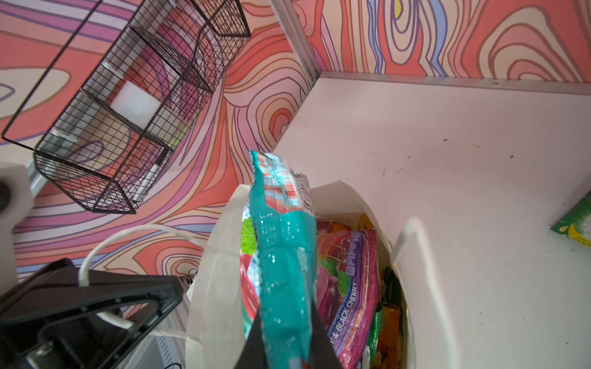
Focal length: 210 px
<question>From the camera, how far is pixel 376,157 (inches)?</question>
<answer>17.2 inches</answer>
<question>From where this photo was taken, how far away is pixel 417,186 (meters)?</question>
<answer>0.373 meters</answer>
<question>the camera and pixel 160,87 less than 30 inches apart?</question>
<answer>yep</answer>
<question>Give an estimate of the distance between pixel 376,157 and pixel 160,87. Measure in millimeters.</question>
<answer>466 millimeters</answer>
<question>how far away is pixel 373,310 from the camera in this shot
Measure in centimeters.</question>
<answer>17.4 centimeters</answer>
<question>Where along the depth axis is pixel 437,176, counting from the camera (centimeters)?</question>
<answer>36.3 centimeters</answer>
